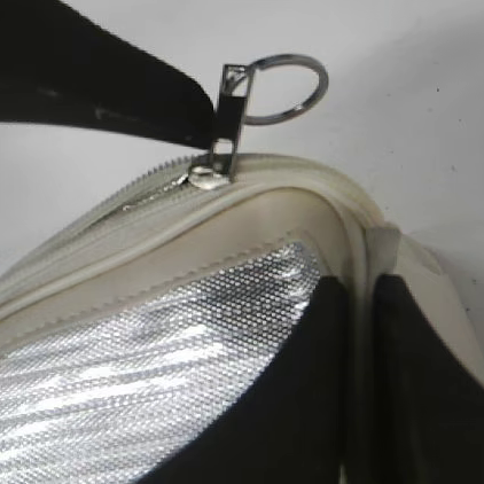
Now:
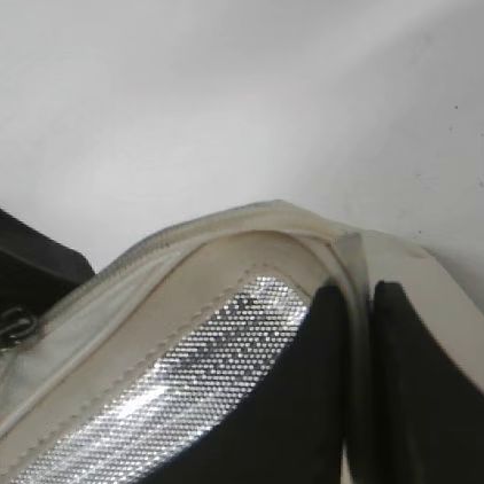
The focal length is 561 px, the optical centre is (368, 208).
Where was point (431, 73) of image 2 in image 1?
[463, 64]
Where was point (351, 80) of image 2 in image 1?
[379, 58]
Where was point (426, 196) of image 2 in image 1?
[437, 188]
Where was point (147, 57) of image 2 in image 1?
[169, 0]
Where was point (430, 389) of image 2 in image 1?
on the gripper
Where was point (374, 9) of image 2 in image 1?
out of view
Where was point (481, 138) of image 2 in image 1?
out of view
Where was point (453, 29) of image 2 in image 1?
out of view
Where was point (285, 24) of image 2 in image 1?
out of view
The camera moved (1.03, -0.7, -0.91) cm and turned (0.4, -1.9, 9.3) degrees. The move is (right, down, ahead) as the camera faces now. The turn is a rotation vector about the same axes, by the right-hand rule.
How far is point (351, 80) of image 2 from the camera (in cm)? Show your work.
In image 1: (379, 58)
Lens distortion: small
Corrected for the turn = (379, 58) rotated by (-0.4, 1.9, -9.3) degrees = (373, 61)
Parallax in x = 373 - 351 = 22 px
Pixels from centre = 373 - 368 = 5 px
Depth = (focal length × move right - pixels from centre × move ahead) / parallax = (561 × 1.03 - 5 × (-0.91)) / 22 = (577.83 - (-4.55)) / 22 = 582.38 / 22 = 26.5 cm
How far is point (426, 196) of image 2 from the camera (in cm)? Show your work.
In image 1: (437, 188)
Lens distortion: small
Corrected for the turn = (437, 188) rotated by (-0.4, 1.9, -9.3) degrees = (452, 179)
Parallax in x = 452 - 426 = 26 px
Pixels from centre = 452 - 368 = 84 px
Depth = (focal length × move right - pixels from centre × move ahead) / parallax = (561 × 1.03 - 84 × (-0.91)) / 26 = (577.83 - (-76.44)) / 26 = 654.27 / 26 = 25.2 cm
